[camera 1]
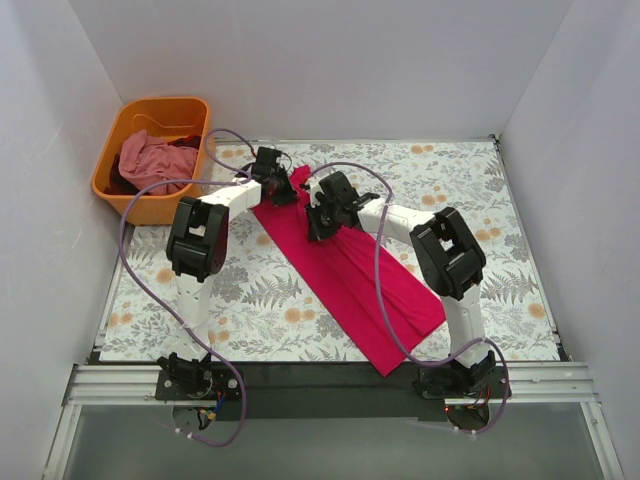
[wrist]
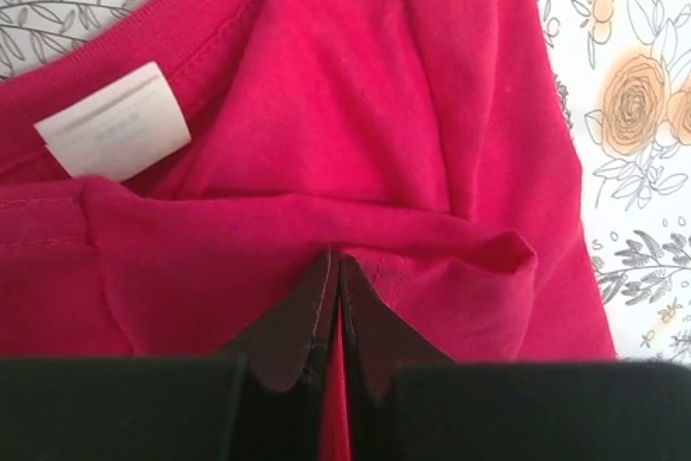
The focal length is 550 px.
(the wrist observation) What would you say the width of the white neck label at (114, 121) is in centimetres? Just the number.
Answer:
2.6
